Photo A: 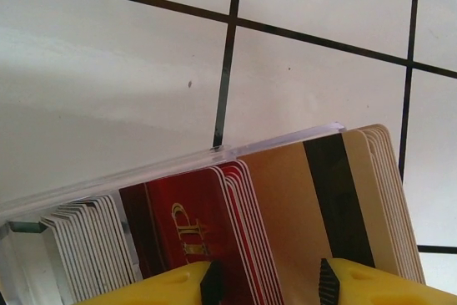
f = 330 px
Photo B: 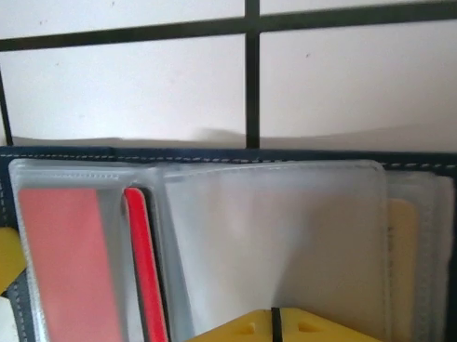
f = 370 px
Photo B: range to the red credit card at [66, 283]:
11.7 cm.
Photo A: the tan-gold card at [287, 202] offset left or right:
0.5 cm right.
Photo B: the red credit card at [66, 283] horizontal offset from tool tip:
6.8 cm left.
